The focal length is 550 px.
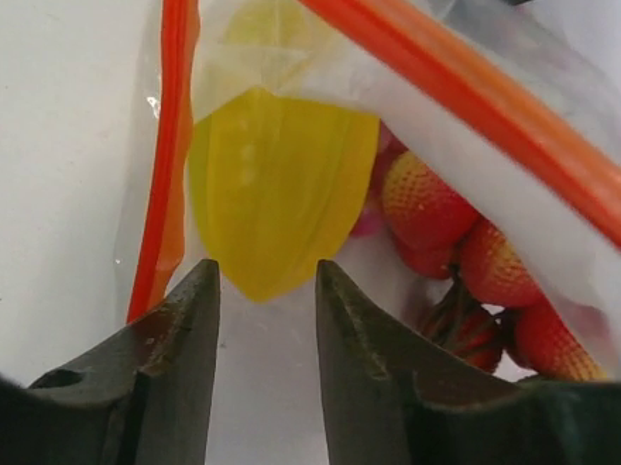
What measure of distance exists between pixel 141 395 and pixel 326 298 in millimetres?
57

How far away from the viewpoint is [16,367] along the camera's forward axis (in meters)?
0.15

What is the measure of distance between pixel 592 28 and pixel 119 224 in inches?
12.99

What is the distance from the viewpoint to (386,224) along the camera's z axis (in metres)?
0.24

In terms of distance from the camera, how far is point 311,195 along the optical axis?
16.2cm

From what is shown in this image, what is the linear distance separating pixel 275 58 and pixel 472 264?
0.10 m

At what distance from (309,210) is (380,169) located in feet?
0.16

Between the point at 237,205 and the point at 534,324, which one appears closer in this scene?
the point at 237,205

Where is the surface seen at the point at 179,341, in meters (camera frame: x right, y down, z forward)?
(-0.021, 0.018, 0.089)

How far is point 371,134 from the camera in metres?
0.17

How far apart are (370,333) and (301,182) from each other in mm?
74

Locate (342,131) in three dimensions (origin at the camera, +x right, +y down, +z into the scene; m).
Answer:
(0.009, -0.030, 0.161)

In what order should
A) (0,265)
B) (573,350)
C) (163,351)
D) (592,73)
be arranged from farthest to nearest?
(592,73) → (573,350) → (0,265) → (163,351)

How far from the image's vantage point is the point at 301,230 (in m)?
0.16

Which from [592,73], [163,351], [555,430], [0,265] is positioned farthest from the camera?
[592,73]

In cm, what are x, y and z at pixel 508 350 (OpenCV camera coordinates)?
(7.5, 4.5, 21.8)

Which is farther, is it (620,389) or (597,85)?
(597,85)

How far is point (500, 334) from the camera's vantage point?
216 mm

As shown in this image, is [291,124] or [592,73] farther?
[592,73]

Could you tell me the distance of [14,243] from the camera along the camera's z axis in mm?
148

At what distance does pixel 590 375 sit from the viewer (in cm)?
19.8

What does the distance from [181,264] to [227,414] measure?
0.214 feet

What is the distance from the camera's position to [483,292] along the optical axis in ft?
0.67
